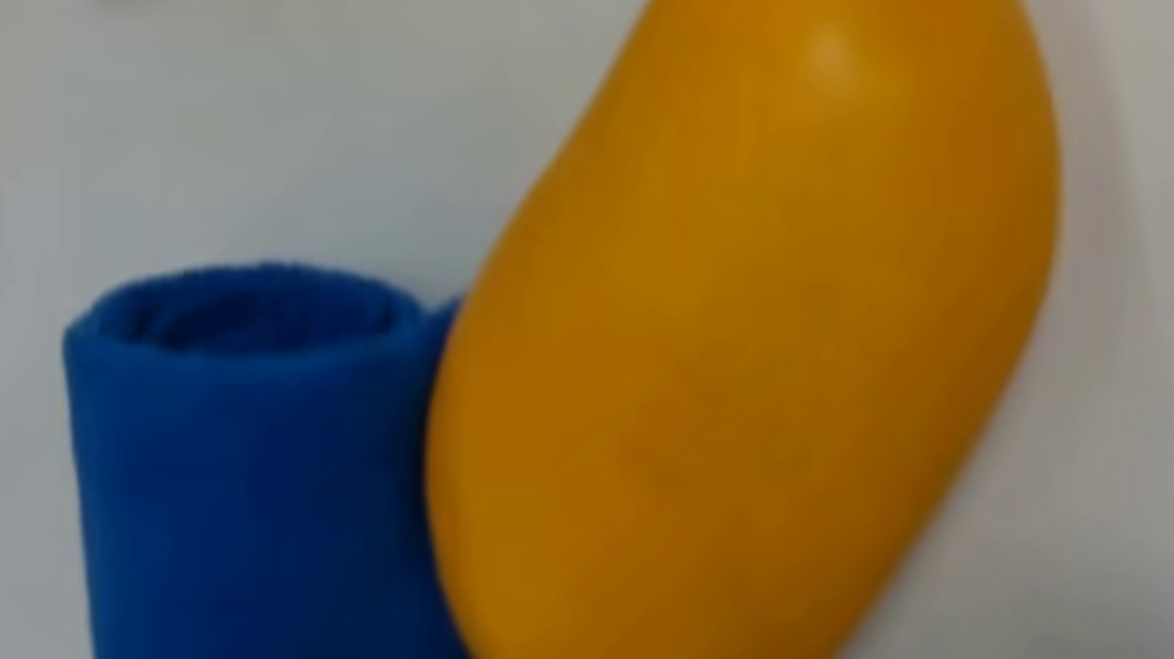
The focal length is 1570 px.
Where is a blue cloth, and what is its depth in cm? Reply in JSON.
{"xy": [249, 404], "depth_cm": 20.7}
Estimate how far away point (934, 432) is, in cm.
18.6
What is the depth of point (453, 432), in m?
0.21
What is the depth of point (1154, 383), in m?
0.21
